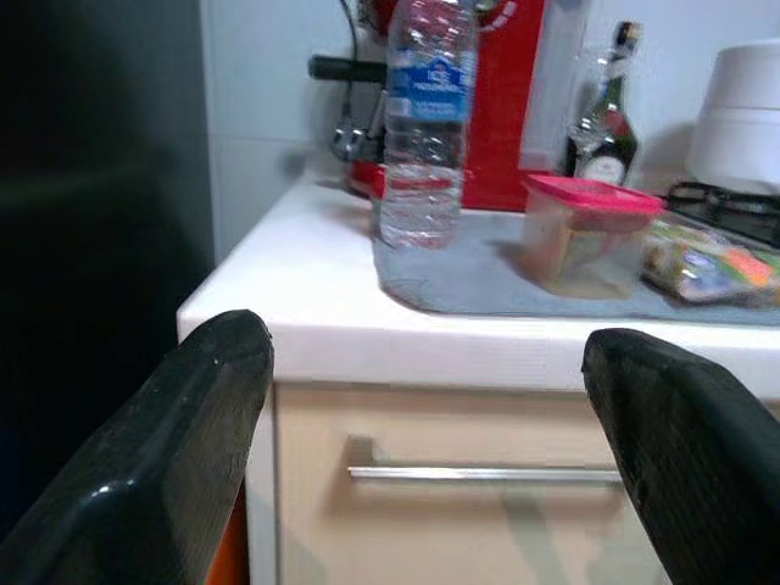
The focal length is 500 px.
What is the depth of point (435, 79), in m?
0.337
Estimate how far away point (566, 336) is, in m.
0.267
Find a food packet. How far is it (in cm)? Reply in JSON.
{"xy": [691, 262], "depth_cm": 31.5}
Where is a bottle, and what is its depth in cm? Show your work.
Position in the image: (432, 43)
Edge pixels: (385, 120), (467, 125)
Size in pixels = √((467 - 385)² + (125 - 120)²) = 82 px
Physical size ≈ 5.9 cm
Depth = focal length · physical size / size in pixels = 500 · 5.9 / 82 = 36.0 cm
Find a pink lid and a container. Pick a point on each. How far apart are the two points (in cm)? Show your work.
Pink lid: at (583, 194), depth ≈ 29.6 cm
Container: at (583, 226), depth ≈ 29.6 cm
Gap in the image plane ≈ 1.9 cm
Depth gap = 29.6 - 29.6 = 0.0 cm
Total distance = √(gap in the image plane² + depth gap²) = √(1.9² + 0.0²) = 1.9 cm
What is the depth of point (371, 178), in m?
0.576
